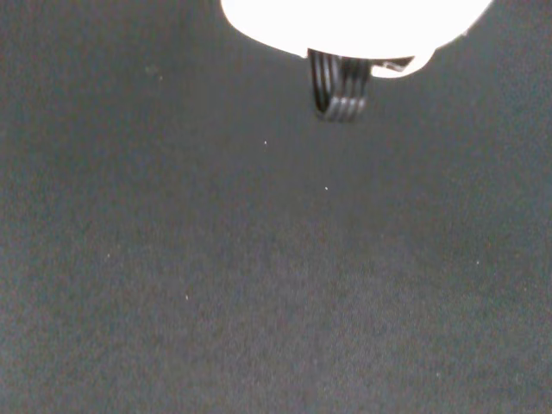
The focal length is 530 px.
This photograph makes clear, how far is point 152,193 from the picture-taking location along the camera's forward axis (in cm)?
25.3

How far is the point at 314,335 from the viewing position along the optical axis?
0.25m

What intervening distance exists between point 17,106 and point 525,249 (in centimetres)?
24.8

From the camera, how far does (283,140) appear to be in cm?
24.8

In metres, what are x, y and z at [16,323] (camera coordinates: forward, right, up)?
(0.260, -0.128, -0.057)

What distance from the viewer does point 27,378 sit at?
0.853 ft

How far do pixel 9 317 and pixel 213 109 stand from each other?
0.14 metres

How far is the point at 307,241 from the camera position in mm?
248

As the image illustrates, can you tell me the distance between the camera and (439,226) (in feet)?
0.80

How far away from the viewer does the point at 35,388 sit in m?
0.26

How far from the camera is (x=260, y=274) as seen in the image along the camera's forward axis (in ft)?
0.82

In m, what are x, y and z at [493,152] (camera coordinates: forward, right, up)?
(0.241, 0.098, 0.025)

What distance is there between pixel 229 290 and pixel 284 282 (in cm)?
2.6

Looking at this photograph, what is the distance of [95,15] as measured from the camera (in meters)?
0.25

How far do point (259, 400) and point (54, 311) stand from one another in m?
0.11

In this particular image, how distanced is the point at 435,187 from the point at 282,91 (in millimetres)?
84

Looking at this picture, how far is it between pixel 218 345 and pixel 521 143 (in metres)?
0.17

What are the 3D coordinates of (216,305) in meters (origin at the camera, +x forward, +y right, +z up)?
(0.253, -0.030, -0.047)
